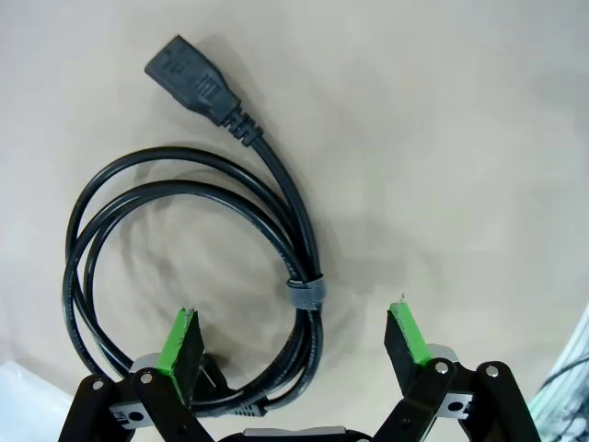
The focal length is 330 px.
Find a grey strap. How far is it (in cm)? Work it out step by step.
Position in the image: (306, 295)
Edges: (288, 296), (325, 292)
Size in pixels = sqrt((325 - 288)^2 + (296 - 292)^2) = 37 px
Actual size: about 1.7 cm
Distance from the camera = focal length * actual size / size in pixels = 330 * 1.7 / 37 = 15.2 cm
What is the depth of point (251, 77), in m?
0.146
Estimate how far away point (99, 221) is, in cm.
15.4
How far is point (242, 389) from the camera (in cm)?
16.8
